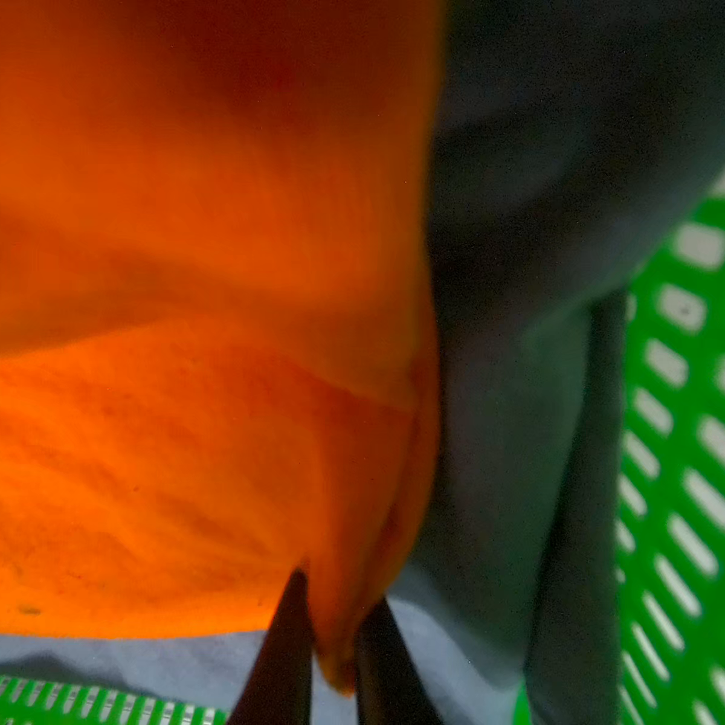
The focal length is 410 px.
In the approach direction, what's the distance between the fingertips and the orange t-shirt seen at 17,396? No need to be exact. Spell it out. ten millimetres
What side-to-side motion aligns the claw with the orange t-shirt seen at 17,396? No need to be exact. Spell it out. left sixty-six millimetres
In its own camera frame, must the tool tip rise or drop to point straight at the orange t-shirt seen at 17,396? up
